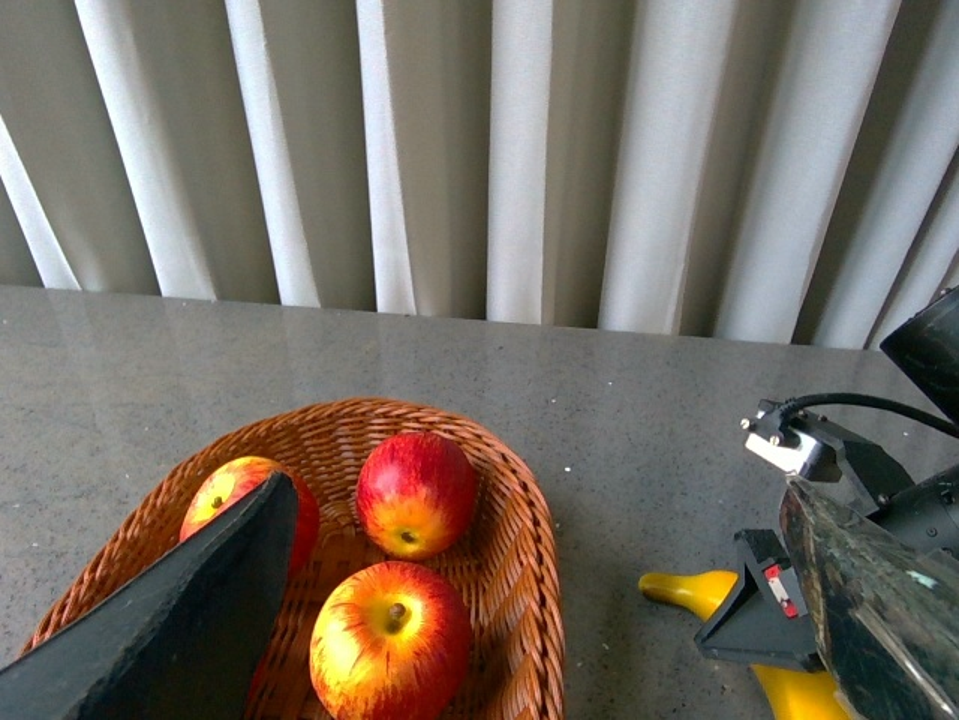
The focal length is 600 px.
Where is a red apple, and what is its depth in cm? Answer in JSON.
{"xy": [391, 630], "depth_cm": 25.7}
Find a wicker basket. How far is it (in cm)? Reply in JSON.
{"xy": [501, 566], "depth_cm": 34.0}
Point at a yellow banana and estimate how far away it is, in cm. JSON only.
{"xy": [800, 696], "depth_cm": 28.4}
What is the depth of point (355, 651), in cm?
24.3
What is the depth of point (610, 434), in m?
0.51
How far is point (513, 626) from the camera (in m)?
0.30
